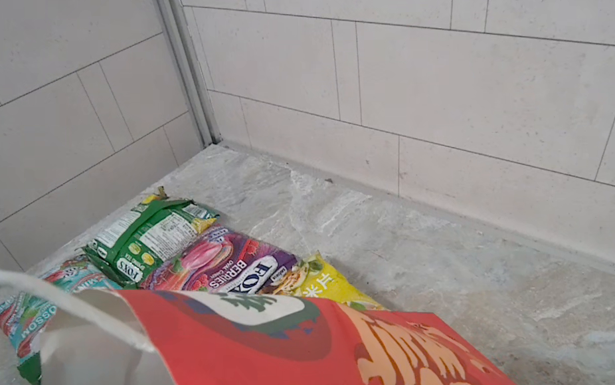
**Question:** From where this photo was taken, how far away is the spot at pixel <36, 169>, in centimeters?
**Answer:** Approx. 70.6 centimeters

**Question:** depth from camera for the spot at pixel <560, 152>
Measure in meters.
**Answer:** Approx. 0.493 meters

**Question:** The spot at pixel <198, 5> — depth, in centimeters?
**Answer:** Approx. 78.1 centimeters

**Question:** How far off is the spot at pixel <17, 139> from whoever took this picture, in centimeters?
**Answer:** Approx. 68.2 centimeters

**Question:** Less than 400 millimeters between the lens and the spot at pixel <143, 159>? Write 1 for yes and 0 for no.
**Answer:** 0

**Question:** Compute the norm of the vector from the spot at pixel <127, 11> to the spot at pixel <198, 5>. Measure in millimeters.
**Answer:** Approx. 108 millimeters

